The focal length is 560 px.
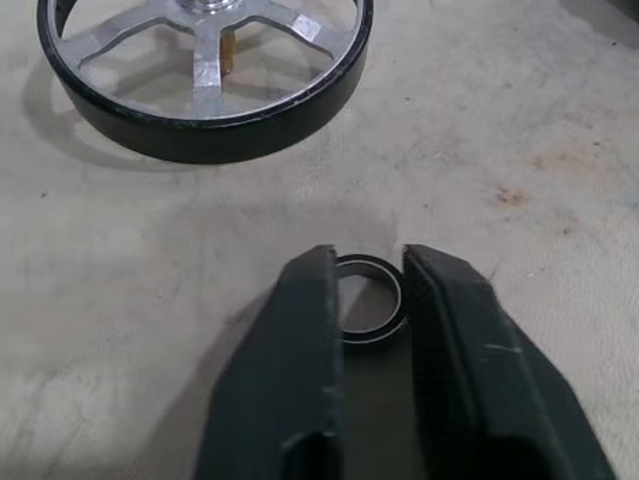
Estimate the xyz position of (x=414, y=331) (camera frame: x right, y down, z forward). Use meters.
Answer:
(0.016, 0.016, 0.098)

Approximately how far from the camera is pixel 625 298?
0.106 m

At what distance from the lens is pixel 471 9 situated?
176 mm

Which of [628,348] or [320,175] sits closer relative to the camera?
[628,348]

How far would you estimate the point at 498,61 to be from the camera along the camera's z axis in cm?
15.7

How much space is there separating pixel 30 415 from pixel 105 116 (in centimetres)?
6.6

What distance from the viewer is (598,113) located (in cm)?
14.0

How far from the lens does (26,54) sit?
6.87 inches

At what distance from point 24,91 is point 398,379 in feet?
0.449

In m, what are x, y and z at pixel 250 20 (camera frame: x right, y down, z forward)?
(-0.017, -0.055, 0.138)

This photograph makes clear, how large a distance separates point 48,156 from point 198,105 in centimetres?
4.5

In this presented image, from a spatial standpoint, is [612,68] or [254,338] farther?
[612,68]

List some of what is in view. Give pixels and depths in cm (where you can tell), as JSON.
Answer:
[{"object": "rotor", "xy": [206, 6], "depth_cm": 13.4}, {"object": "small dark ring", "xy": [373, 326]}]

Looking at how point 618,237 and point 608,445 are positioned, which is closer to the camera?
point 608,445

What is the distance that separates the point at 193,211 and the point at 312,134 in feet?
0.120

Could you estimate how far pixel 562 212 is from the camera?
0.393 feet

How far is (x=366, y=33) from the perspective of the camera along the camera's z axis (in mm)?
138

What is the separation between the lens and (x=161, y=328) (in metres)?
0.108
